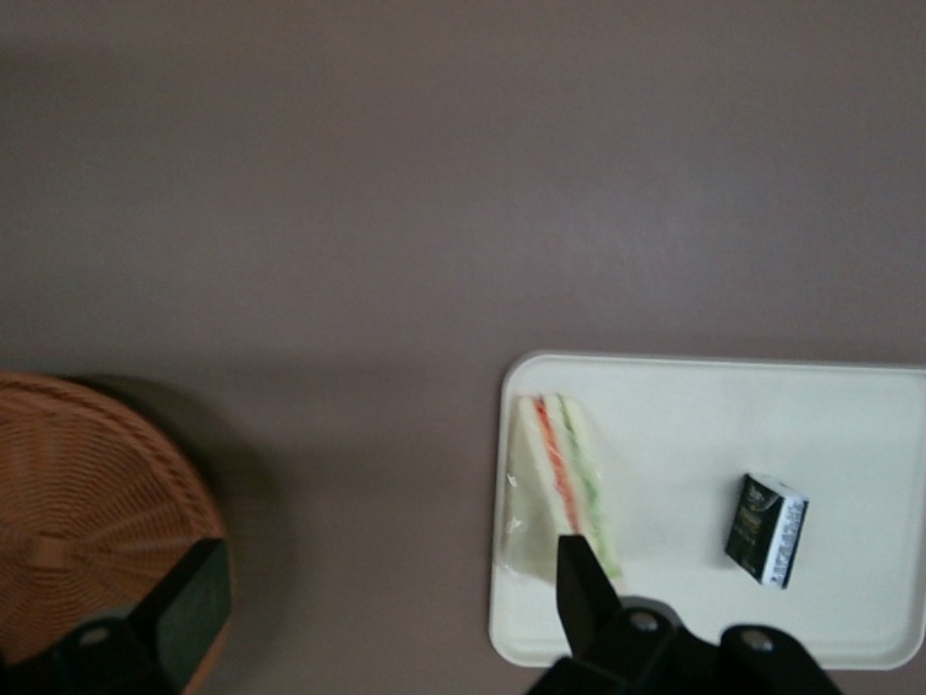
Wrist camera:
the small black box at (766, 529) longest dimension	75 mm
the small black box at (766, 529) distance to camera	430 mm
